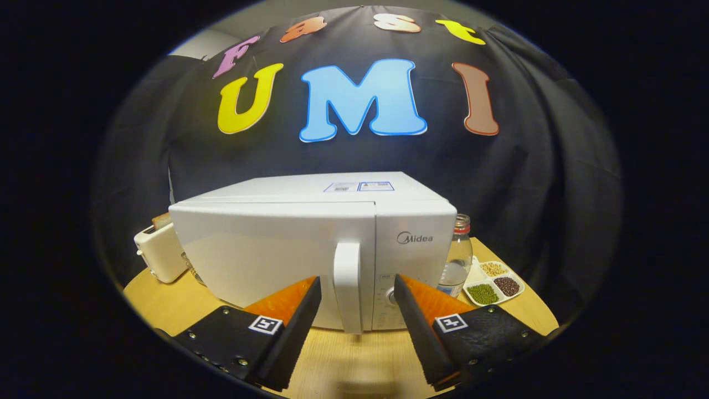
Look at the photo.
> Would the white microwave at pixel <310, 238> be more than 6 centimeters from the camera in this shot?
Yes.
> quick check: the surface at <423, 239> or the surface at <416, 291> closer to cam?
The surface at <416, 291>.
> Is the surface at <377, 267> less than 30 centimeters out from the lens?
Yes.
